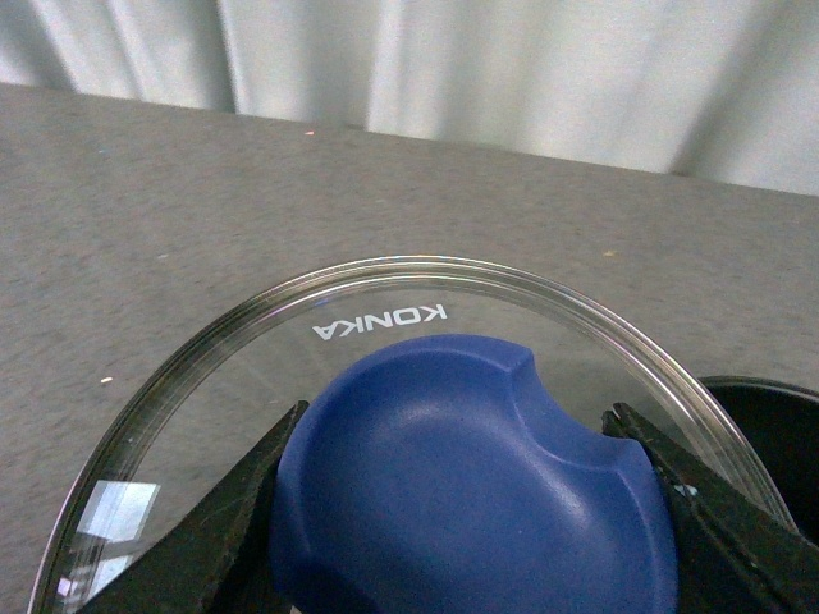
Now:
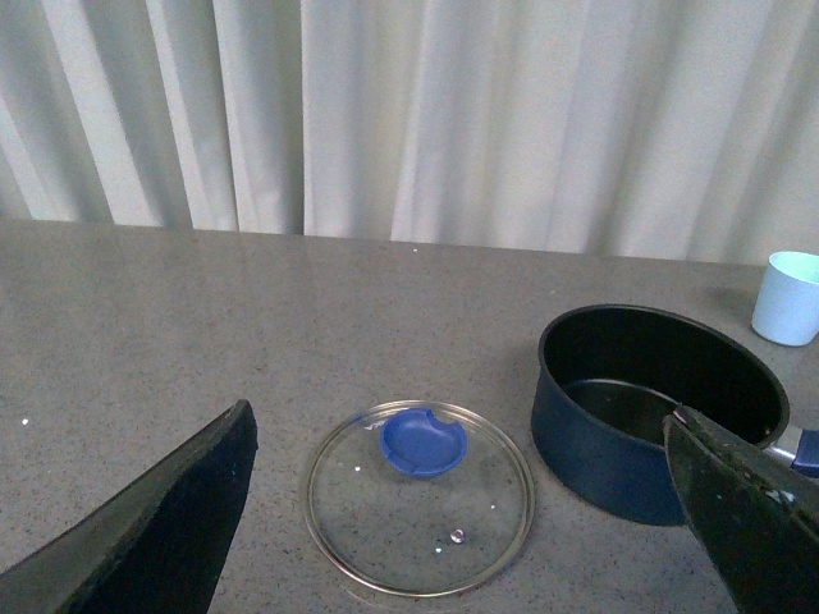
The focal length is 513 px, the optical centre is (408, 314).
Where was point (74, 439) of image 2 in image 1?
out of view
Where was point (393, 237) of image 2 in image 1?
[370, 125]
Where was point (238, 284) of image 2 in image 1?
[113, 203]
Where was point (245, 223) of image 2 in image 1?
[147, 87]
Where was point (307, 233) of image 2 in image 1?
[242, 111]
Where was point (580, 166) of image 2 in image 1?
[698, 24]
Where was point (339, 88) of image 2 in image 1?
out of view
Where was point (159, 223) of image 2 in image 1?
[23, 80]
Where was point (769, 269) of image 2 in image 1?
out of view
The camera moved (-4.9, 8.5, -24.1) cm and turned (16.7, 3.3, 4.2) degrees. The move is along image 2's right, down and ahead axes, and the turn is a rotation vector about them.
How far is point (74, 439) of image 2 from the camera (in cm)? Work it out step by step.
Same point in image 1: out of view, so can't triangulate
Depth by eye: about 41.4 cm
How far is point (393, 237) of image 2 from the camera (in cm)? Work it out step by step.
Same point in image 1: (370, 125)
Lens distortion: small
Corrected for the turn = (370, 125) rotated by (-16.7, -3.3, -4.2) degrees = (335, 286)
Shift in x = 335 - 393 = -58 px
Pixels from centre = 335 - 408 = -73 px
Depth = (focal length * move right - pixels from centre * move ahead) / shift = (513 * (-4.9) - (-73) * (-24.1)) / (-58) = (-2513.7 - 1759.3) / (-58) = -4273 / (-58) = 73.7 cm
